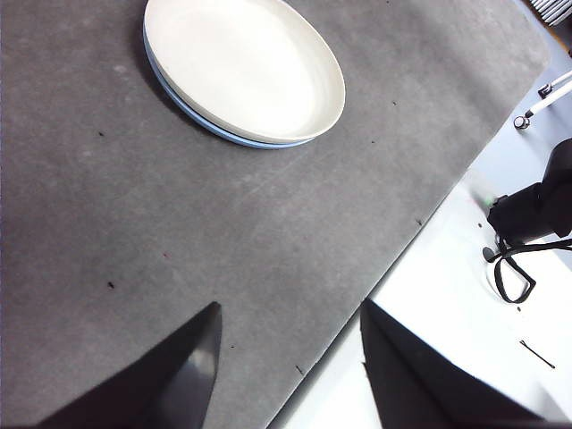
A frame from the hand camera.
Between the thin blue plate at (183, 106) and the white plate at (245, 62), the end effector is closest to the thin blue plate.
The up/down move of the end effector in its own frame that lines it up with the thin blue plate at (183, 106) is 3.6 cm up.
